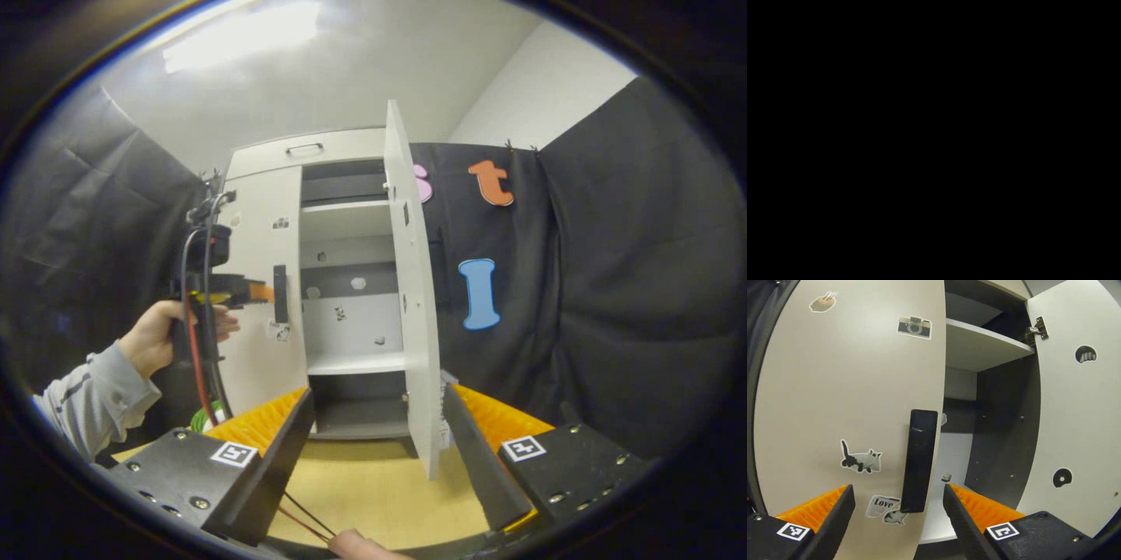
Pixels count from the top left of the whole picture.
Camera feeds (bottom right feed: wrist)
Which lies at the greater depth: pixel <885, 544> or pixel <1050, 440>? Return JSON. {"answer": "pixel <1050, 440>"}
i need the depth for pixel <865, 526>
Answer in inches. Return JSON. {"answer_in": 8.3}
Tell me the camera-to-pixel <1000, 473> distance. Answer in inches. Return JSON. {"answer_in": 17.6}
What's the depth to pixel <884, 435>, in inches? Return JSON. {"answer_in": 8.2}
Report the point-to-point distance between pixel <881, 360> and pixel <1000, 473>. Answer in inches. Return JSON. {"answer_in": 16.7}
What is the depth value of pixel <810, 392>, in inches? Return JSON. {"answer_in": 6.8}
